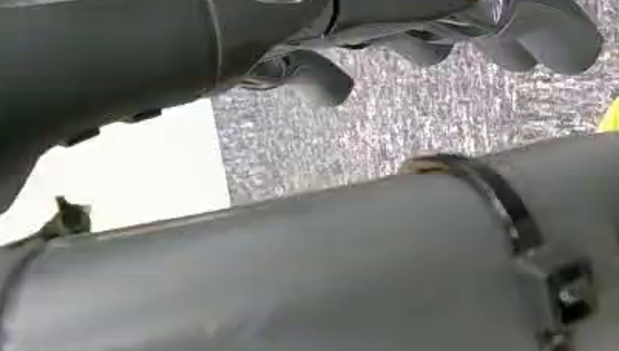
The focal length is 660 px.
> Taking the spot at 463,124 as the closer one, how much farther is the spot at 275,152? [centimeters]
26.7 cm.
> Work out how far the spot at 161,170 is from the camera's viewpoint. [centimeters]
109.8 cm.
> how far away is the spot at 192,144 from the camera in this shot
[centimeters]
108.5 cm.
> I'd like to know the distance between the spot at 161,170 and the spot at 275,152. [centimeters]
21.1 cm.
